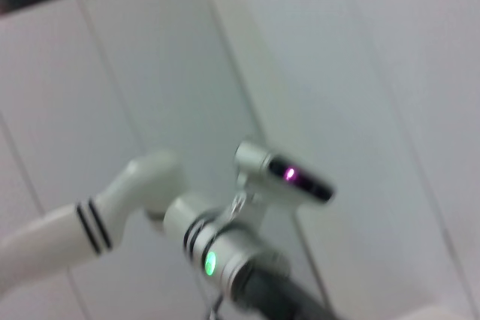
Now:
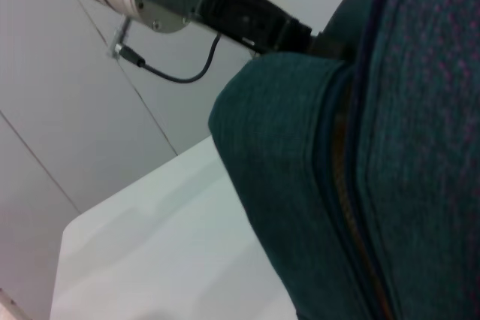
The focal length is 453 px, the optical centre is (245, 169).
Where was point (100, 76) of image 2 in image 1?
[167, 265]
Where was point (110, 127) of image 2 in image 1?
[166, 313]
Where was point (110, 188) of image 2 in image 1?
out of view
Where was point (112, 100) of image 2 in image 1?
[173, 288]
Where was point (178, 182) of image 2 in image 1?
out of view
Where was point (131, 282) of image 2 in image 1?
out of view
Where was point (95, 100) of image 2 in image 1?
[158, 286]
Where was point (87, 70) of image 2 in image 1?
[158, 259]
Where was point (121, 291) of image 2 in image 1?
out of view
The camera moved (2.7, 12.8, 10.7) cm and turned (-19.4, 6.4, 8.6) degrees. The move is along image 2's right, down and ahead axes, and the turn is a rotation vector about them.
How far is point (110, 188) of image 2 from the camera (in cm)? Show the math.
Match in image 1: out of view, so can't triangulate
Depth by eye ≈ 144.9 cm
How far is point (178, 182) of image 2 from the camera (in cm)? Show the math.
Match in image 1: out of view, so can't triangulate
Depth by eye ≈ 58.0 cm
